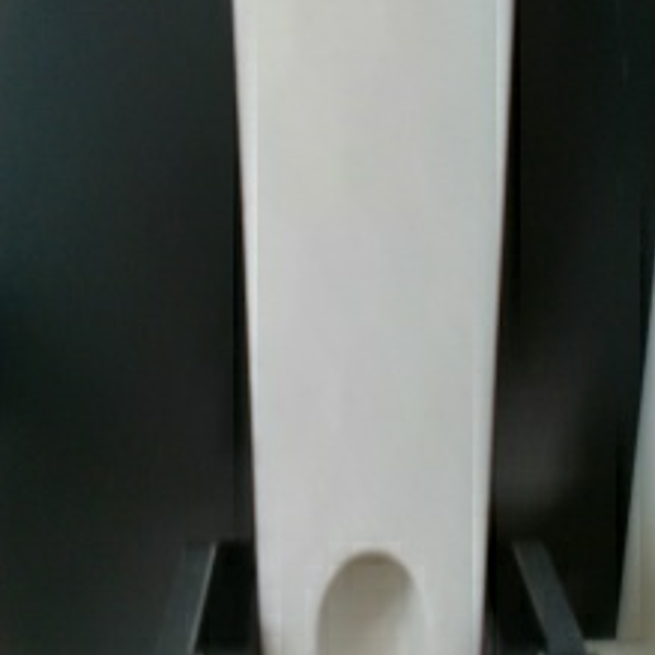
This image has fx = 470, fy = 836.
[request] Between point <503, 411> and point <79, 282>, how far is it, in centimetres? Leave out the unit.
[reply] 8.3
[request] Give me the range from the camera to point <638, 294>. [centimetres] Leave out the unit.
[reply] 9.0
[request] So how far away from us is point <566, 408> in this picture, in centimetres? Leave out the unit.
[reply] 9.4
[request] Distance of point <103, 273> from camera < 6 cm?
[reply] no
